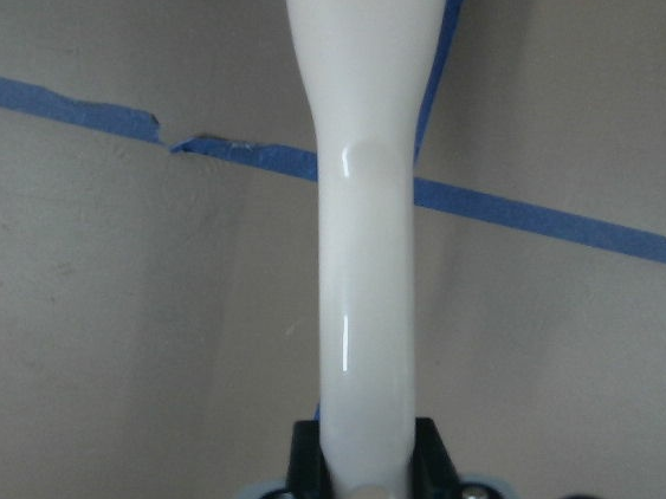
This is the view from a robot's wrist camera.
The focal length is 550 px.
The camera depth at pixel 246,257 is 0.20 m.
Of pixel 228,62 and pixel 441,406, the one with the larger depth is pixel 441,406.
Pixel 519,296 is at a depth of 0.21 m.
The distance from pixel 140,277 to pixel 441,406 is 0.13 m.
The actual distance between pixel 228,62 and pixel 519,296 is close to 0.13 m.
Looking at pixel 189,232 and pixel 527,444, the one further back is pixel 527,444.
In this image, the depth of pixel 140,277 is roughly 0.20 m.
